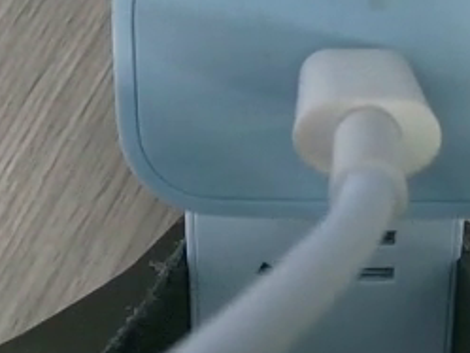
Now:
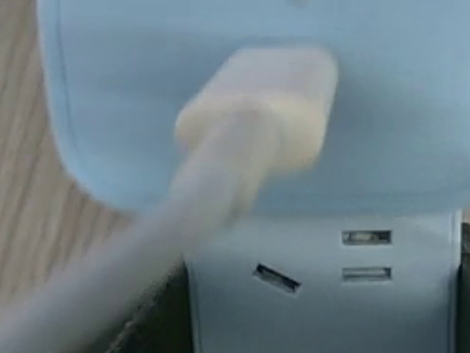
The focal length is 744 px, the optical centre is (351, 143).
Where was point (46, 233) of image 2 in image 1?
hidden
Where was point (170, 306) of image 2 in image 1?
on the gripper
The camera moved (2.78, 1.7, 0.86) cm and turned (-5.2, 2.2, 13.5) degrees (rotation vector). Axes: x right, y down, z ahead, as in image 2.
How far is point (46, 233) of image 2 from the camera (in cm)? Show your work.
Match in image 1: hidden, so can't triangulate
Estimated depth ≈ 16.2 cm
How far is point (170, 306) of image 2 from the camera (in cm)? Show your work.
Match in image 1: it moves with the camera, so can't triangulate
Estimated depth ≈ 10.2 cm
